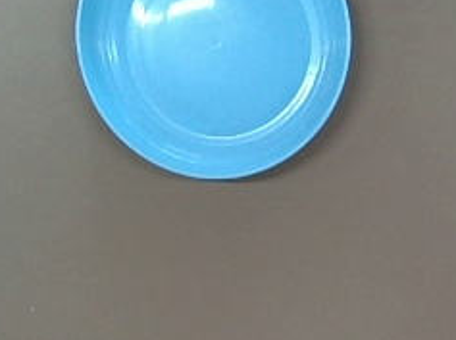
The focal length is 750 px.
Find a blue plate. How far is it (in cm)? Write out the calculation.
Pixel: (212, 29)
Edges: (76, 35), (349, 35)
Apparent size = 349 − 76 = 273 px
Physical size ≈ 20.0 cm
Distance from the camera = focal length × physical size ÷ apparent size = 750 × 20.0 ÷ 273 = 54.9 cm
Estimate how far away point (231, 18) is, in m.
0.547
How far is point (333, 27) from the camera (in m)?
0.538
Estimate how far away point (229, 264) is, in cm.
59.3
